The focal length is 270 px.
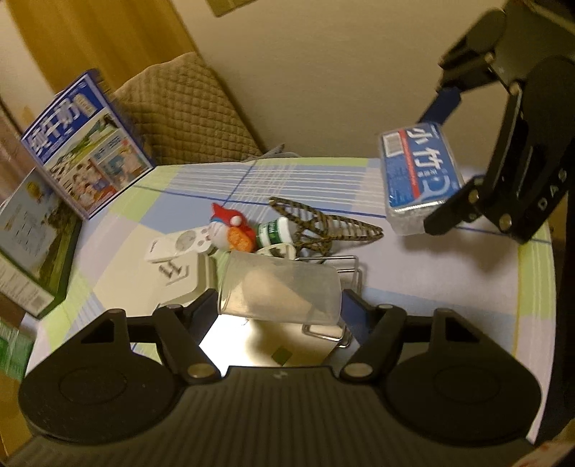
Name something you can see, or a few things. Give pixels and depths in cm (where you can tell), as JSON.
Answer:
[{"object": "small green-label bottle", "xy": [275, 230], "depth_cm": 24.6}, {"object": "woven spiral holder", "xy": [323, 226], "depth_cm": 22.4}, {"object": "wire rack", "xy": [341, 287]}, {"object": "clear plastic cup", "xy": [279, 293]}, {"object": "white plug adapter", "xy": [187, 278], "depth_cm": 25.0}, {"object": "white remote", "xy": [178, 246], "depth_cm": 30.9}]

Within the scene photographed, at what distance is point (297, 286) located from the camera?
0.15 m

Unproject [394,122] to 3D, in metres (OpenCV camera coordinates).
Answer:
(0.345, -0.322, 0.720)

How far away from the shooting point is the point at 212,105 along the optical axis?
0.77 metres

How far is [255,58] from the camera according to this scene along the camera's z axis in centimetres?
72.5

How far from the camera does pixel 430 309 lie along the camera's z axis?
0.17 meters

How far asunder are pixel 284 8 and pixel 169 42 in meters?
0.38

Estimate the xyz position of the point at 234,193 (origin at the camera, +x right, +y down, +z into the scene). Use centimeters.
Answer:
(-6.2, -4.7, 36.0)

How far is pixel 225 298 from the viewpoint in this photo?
14.3 cm

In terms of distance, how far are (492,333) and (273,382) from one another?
0.580ft

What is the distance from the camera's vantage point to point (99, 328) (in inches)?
2.88

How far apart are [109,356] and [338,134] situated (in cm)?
90.1

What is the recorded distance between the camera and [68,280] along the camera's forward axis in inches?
15.83

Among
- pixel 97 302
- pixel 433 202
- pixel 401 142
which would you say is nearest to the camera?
pixel 433 202

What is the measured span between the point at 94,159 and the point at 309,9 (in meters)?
0.65

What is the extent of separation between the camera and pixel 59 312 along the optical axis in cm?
34.9

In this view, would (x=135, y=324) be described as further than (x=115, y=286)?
No

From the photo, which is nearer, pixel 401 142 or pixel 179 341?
pixel 179 341
